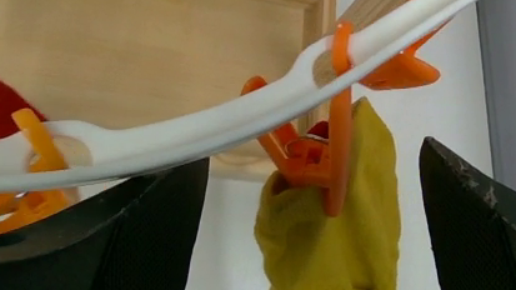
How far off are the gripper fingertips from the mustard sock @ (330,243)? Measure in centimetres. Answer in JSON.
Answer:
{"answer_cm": 6.0}
